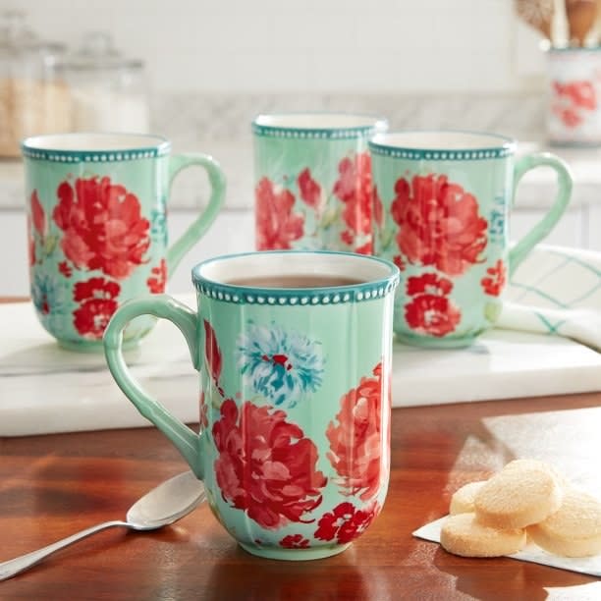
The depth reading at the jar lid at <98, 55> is 243.8 cm.
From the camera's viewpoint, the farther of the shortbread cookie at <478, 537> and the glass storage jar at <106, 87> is the glass storage jar.
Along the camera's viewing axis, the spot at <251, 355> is 88.4 cm out.
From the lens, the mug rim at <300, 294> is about 87.1 cm away.
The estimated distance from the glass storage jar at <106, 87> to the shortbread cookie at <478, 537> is 149.8 cm.
